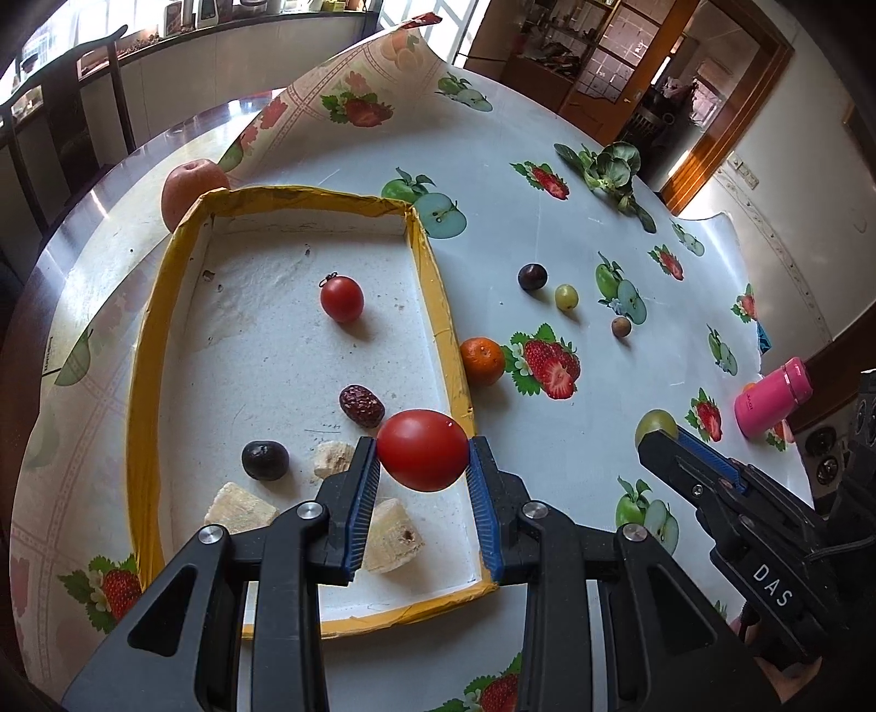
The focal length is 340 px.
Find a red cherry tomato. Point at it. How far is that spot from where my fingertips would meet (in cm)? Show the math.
Where the fingertips would meet: pixel (420, 447), depth ≈ 13.1 cm
Red cherry tomato: pixel (421, 446), depth ≈ 10.6 cm
Forward = object depth - fingertip depth = 10.6 - 13.1 = -2.5 cm
Right of the fingertips ≈ 0.0 cm
Down from the fingertips ≈ -0.7 cm
Distance = sqrt(forward^2 + right^2 + down^2) = sqrt((-2.5)^2 + 0.0^2 + (-0.7)^2) = 2.6 cm
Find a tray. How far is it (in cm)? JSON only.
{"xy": [238, 359], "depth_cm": 20.5}
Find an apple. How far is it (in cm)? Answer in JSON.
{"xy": [199, 176], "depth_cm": 20.6}
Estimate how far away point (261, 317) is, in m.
0.224
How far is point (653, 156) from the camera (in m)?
2.013
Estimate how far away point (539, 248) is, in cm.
33.7
